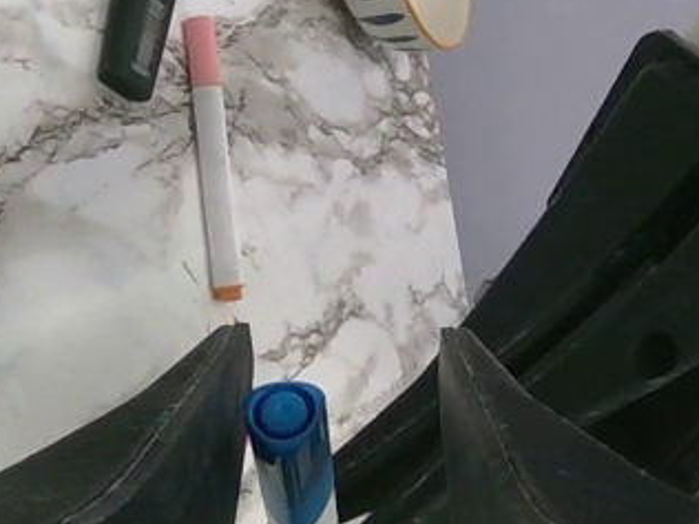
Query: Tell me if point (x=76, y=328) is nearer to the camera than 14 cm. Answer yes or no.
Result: No.
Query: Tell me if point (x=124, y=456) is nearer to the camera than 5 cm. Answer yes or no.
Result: No.
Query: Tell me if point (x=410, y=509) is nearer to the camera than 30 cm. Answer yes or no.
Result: Yes.
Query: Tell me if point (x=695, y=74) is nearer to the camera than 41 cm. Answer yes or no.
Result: Yes.
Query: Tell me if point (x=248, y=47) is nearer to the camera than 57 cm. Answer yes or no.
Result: Yes.
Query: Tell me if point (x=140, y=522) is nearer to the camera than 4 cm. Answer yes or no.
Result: No.
